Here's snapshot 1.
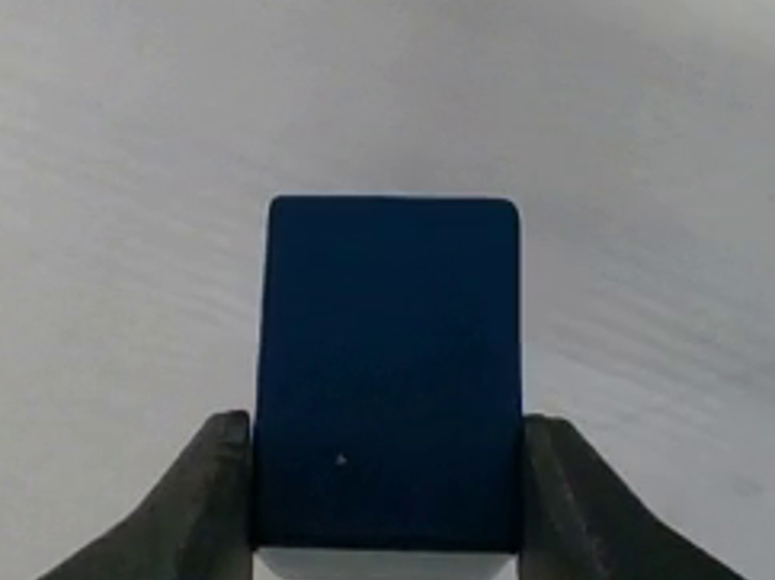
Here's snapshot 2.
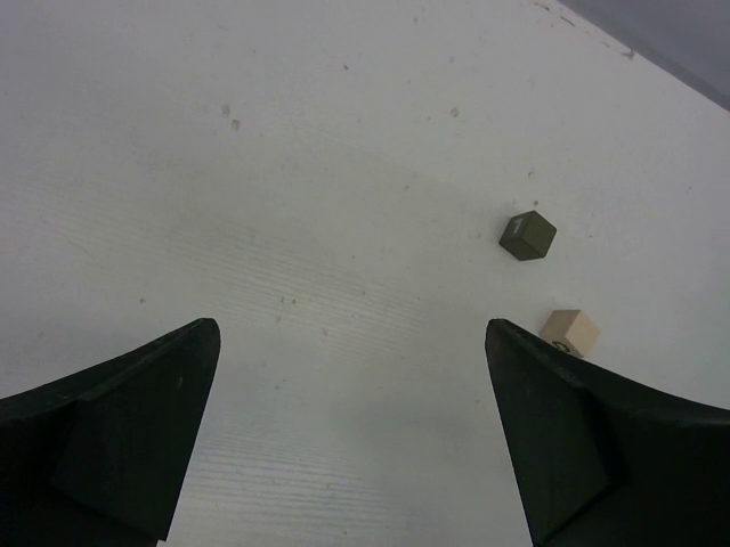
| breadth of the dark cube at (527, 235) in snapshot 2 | 0.04 metres. |
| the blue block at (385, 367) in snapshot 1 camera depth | 0.14 metres. |
